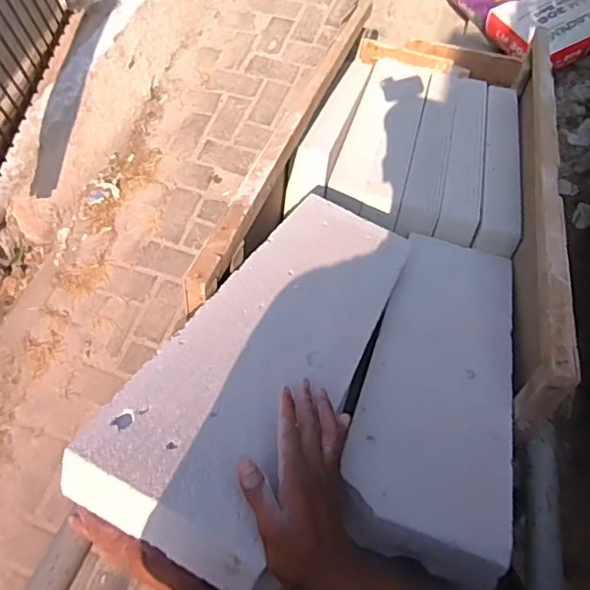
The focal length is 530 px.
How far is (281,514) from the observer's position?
0.451m

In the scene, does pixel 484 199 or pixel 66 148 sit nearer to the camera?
pixel 484 199

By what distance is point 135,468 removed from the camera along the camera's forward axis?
48.0cm

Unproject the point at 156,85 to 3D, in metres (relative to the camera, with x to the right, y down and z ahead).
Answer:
(-0.516, -0.782, 1.950)

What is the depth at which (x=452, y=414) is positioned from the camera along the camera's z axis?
0.701 metres

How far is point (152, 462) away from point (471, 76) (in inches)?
49.42

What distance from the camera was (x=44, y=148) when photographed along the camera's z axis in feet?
5.795

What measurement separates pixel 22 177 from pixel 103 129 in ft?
1.057

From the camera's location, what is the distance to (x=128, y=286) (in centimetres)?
166.9

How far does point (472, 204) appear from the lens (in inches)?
39.66

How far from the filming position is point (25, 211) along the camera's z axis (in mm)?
1745

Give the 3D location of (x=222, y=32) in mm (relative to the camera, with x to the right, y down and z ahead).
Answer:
(-280, -1019, 2004)

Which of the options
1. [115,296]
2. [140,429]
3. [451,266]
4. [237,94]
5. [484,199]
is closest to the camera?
[140,429]

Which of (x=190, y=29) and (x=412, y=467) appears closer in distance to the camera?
(x=412, y=467)

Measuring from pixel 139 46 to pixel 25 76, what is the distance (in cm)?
48.0

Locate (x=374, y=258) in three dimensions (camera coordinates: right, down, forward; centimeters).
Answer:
(12.5, -5.9, 83.0)

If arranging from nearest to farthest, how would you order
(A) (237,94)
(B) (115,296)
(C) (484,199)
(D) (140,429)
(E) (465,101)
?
1. (D) (140,429)
2. (C) (484,199)
3. (E) (465,101)
4. (B) (115,296)
5. (A) (237,94)

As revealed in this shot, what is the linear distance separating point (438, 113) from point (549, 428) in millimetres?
809

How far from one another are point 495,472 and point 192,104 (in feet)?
5.462

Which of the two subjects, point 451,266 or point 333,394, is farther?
point 451,266

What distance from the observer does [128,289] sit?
1.667 meters

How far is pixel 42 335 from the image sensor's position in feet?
5.440

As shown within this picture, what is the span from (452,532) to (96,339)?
4.220 feet
